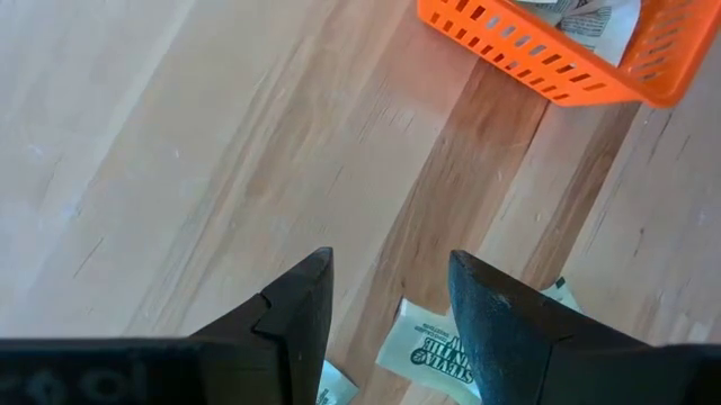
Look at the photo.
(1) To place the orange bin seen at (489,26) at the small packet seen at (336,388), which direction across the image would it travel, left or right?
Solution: Left.
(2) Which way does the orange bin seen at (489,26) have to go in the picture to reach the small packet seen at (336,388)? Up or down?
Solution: Down.
